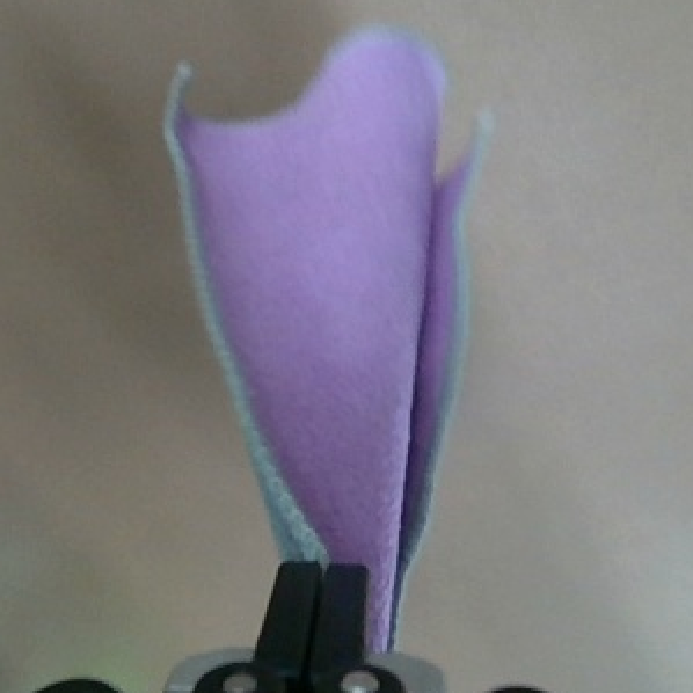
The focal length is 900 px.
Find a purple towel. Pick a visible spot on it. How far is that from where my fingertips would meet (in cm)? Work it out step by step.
Where the fingertips would meet: at (321, 650), depth ≈ 16.4 cm
Purple towel: at (321, 219), depth ≈ 21.2 cm
Ahead = object depth - fingertip depth = 21.2 - 16.4 = 4.8 cm
Right of the fingertips ≈ -0.3 cm
Down from the fingertips ≈ -8.4 cm
Straight-line distance = sqrt(ahead^2 + right^2 + down^2) = sqrt(4.8^2 + (-0.3)^2 + (-8.4)^2) = 9.7 cm
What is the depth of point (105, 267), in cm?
61.3
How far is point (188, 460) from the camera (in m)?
0.705
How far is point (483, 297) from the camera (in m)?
0.664
